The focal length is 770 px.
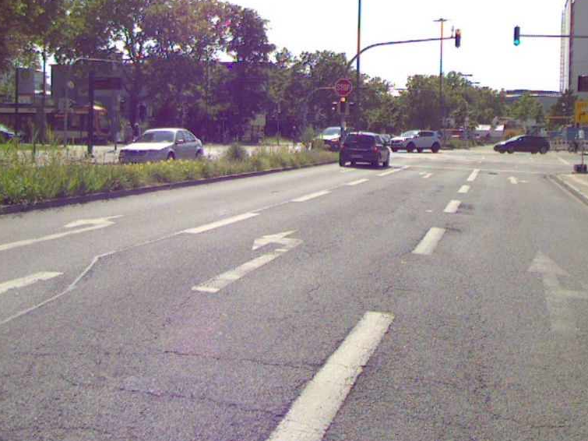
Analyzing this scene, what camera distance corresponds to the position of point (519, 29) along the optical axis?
37862 millimetres

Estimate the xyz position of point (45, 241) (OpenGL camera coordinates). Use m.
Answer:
(-2.92, -0.24, -8.82)

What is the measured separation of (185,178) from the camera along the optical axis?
60.0 feet

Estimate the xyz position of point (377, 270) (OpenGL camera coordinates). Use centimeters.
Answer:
(84, -48, -815)

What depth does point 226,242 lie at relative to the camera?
9.39 m

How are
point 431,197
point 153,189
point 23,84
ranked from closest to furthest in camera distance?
point 153,189 → point 431,197 → point 23,84

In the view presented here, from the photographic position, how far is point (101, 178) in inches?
566

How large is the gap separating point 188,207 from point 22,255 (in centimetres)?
533

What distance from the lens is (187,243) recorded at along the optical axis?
9195 mm

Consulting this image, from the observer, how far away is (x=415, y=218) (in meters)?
13.2

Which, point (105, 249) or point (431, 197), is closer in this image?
point (105, 249)

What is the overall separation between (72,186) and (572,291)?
890 centimetres

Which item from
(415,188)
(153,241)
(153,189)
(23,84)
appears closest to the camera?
(153,241)

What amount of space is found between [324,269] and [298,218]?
437 centimetres

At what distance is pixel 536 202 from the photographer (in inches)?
694

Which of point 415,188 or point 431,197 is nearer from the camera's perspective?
point 431,197

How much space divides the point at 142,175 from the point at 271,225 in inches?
240

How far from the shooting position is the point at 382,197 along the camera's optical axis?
16.7 metres

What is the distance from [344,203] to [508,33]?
26.2 m

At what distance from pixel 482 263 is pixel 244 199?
6679mm

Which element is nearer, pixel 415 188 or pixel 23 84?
pixel 415 188

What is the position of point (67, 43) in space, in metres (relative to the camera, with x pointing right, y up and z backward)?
(-22.58, 16.82, -73.28)

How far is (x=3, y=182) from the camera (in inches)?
455
